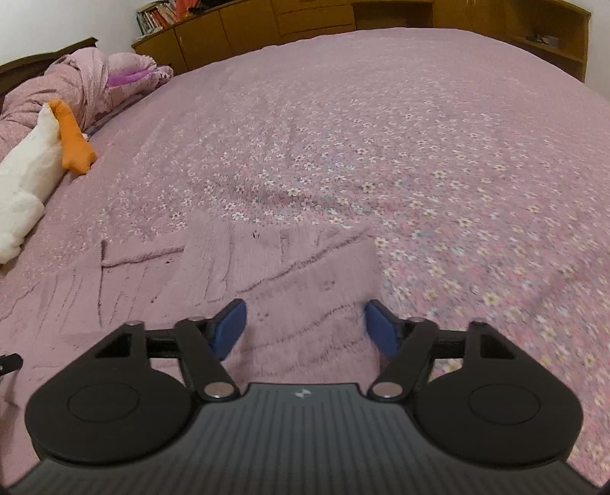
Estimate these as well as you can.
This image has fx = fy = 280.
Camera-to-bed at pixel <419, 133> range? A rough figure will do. I'd estimate 31 cm.
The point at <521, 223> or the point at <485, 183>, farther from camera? The point at <485, 183> is more distant.
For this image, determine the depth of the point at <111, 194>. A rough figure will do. Roughly 39 cm from the viewpoint.
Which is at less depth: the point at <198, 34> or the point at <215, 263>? Pretty sure it's the point at <215, 263>.
